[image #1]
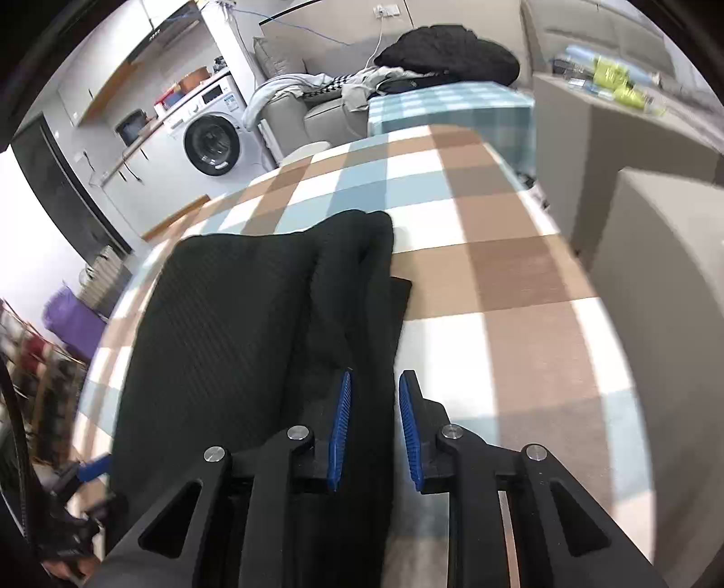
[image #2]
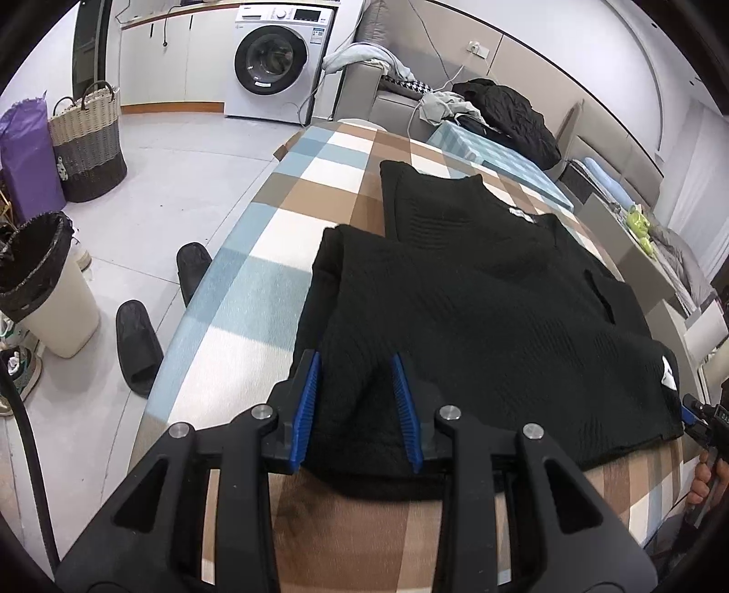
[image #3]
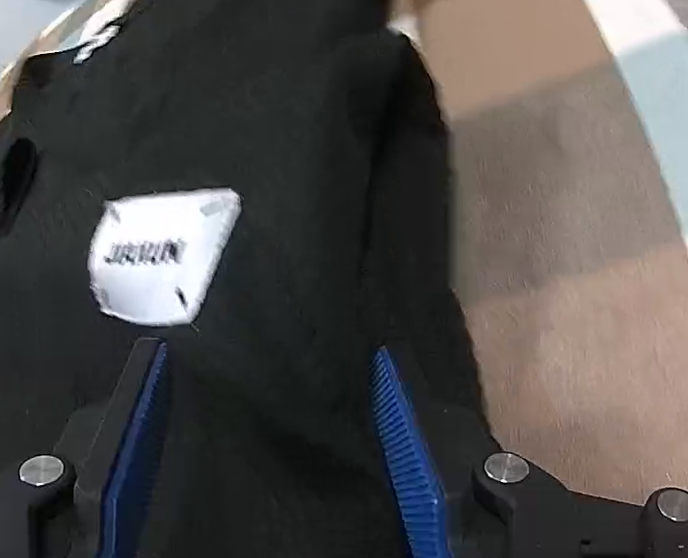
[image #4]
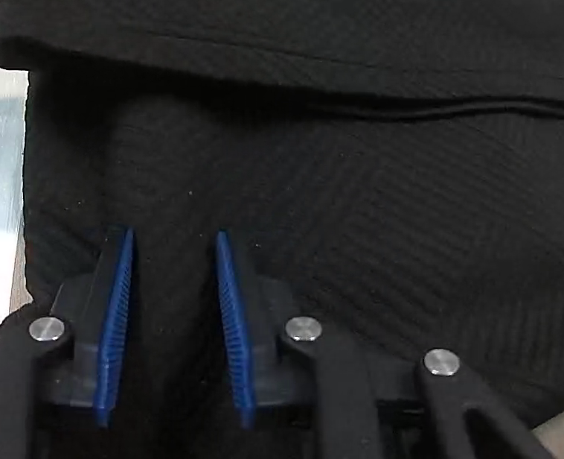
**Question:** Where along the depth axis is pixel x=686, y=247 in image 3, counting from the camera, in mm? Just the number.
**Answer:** 134

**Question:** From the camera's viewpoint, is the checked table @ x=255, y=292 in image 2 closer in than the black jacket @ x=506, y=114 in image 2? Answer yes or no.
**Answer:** Yes.

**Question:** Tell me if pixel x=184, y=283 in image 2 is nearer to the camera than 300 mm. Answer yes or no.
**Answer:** No.

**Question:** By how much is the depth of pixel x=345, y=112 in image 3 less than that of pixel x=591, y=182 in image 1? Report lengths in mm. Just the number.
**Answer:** 222

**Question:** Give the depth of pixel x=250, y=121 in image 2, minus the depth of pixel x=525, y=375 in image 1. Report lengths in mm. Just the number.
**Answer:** 1518

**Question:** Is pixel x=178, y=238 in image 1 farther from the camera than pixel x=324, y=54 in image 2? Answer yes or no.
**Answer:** No.

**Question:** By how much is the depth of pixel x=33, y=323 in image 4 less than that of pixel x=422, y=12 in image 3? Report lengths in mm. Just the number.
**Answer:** 158

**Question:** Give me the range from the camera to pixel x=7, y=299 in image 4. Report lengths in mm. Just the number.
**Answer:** 124

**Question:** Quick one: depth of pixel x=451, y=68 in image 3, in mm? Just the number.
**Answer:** 207

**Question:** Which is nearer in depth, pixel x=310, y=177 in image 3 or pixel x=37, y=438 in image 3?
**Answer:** pixel x=310, y=177 in image 3

